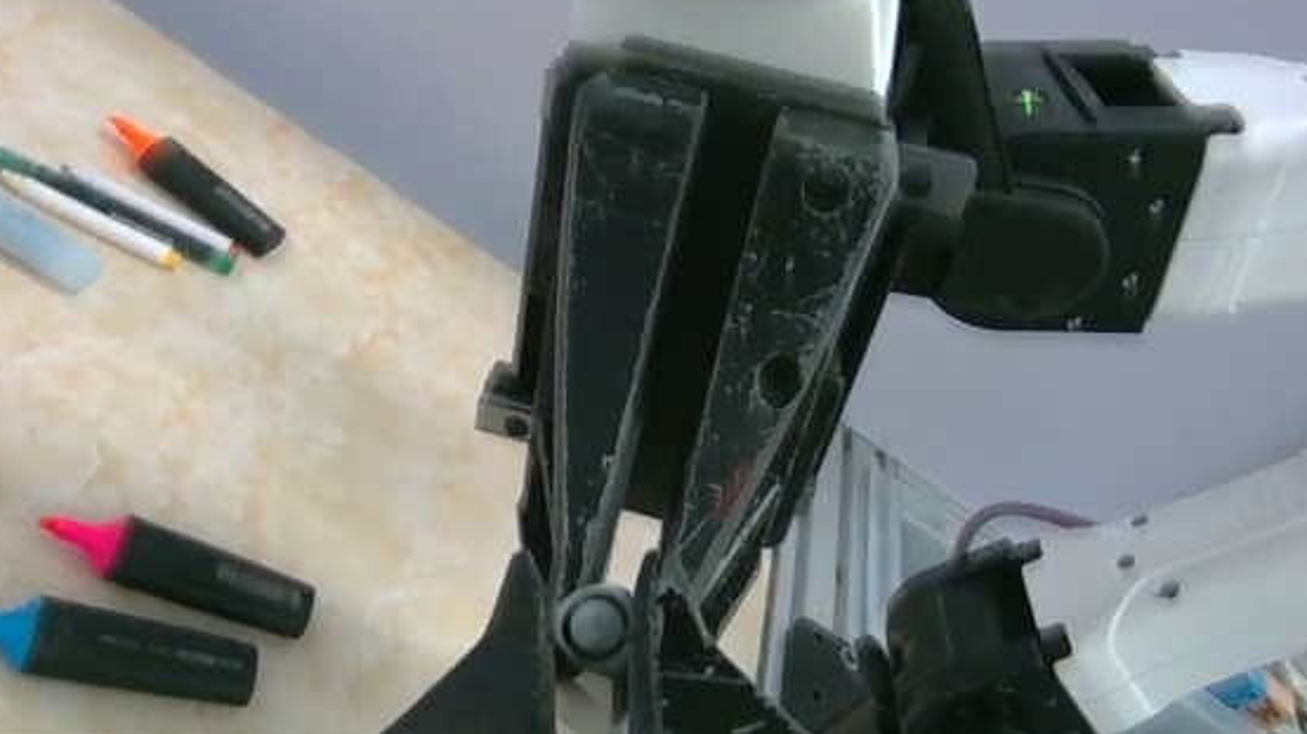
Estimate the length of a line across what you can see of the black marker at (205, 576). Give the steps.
Actual size ≈ 9.8 cm
Opposite edges: (41, 522), (310, 611)
Size in the image = √((310 - 41)² + (611 - 522)²) = 283 px
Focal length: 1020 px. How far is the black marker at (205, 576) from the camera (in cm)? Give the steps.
Distance from the camera = focal length · actual size / size in the image = 1020 · 9.8 / 283 = 35.3 cm
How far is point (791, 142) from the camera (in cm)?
16.5
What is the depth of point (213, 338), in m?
0.47
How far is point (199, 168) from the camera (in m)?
0.51
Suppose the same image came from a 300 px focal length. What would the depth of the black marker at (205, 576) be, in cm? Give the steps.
Distance from the camera = focal length · actual size / size in the image = 300 · 9.8 / 283 = 10.4 cm
